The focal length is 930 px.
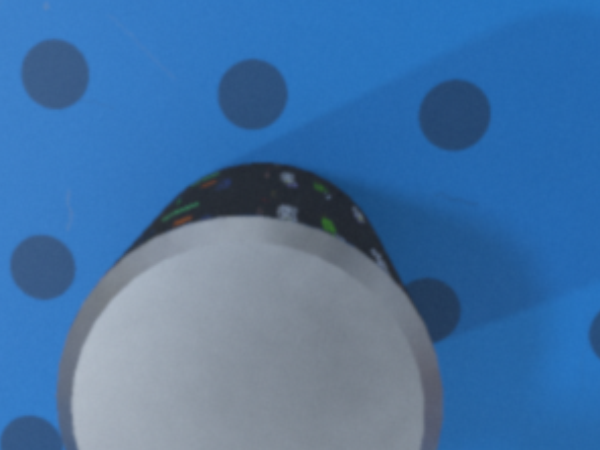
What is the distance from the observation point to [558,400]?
289mm

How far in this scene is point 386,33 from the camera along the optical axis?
27.0cm

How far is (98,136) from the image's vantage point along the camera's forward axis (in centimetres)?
27.4

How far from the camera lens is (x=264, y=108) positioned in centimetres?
27.3

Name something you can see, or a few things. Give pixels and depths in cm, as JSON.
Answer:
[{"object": "can", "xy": [252, 382], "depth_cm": 17.2}]

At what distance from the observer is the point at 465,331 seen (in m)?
0.285
